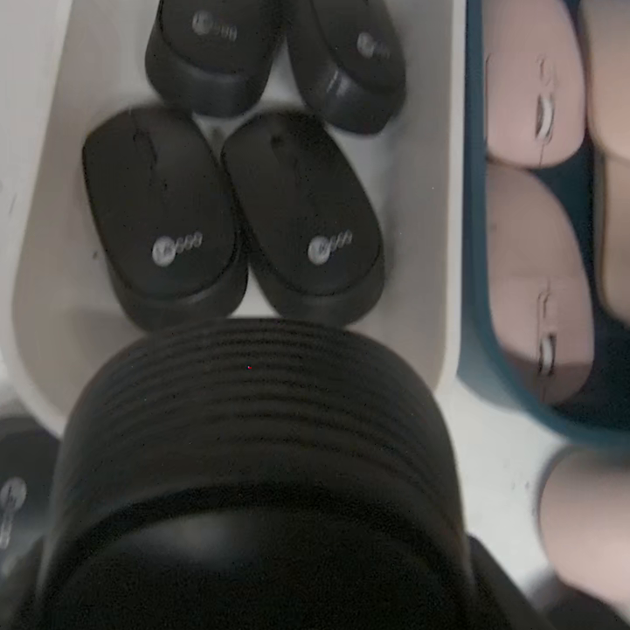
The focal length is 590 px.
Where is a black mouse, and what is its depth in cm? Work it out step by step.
Position in the image: (308, 217)
Edges: (246, 235), (368, 201)
Size in the image = √((368 - 246)² + (235 - 201)²) = 127 px
Real size ≈ 5.6 cm
Depth = focal length × real size / size in the image = 590 × 5.6 / 127 = 26.0 cm
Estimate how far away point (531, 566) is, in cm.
26.4
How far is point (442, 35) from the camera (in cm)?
25.1
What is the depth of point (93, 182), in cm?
25.0
